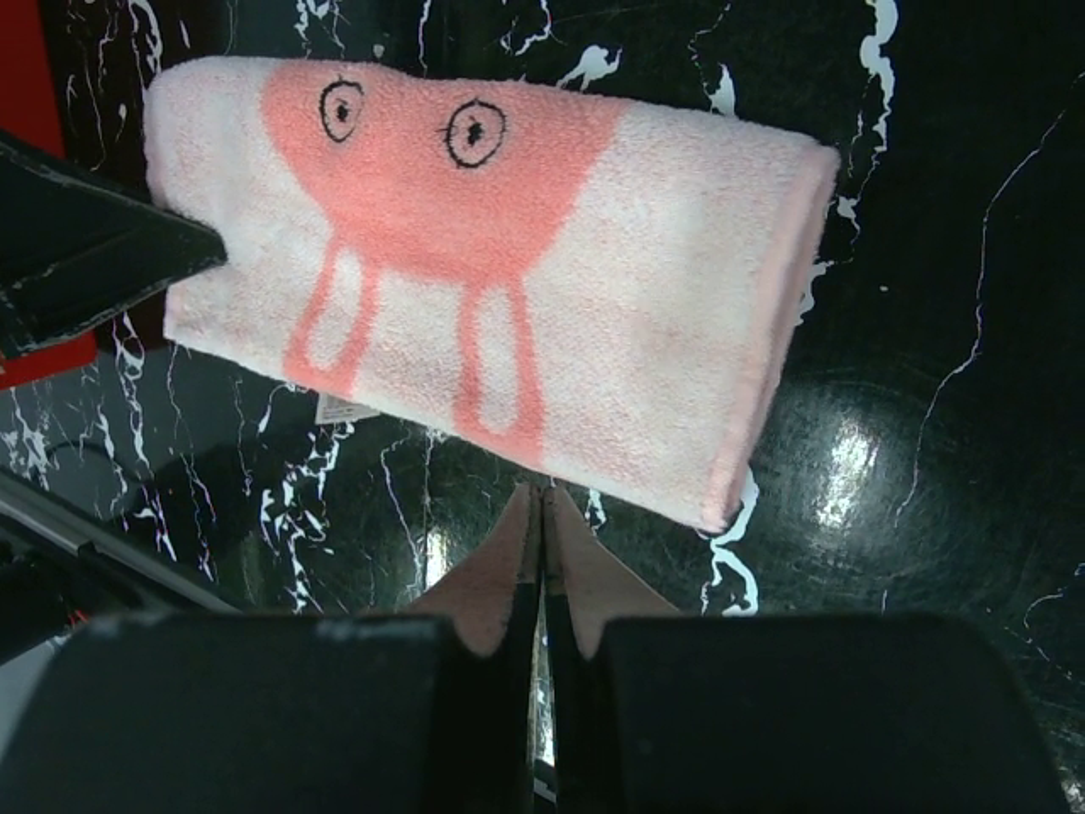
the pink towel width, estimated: 114 millimetres
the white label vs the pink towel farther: the white label
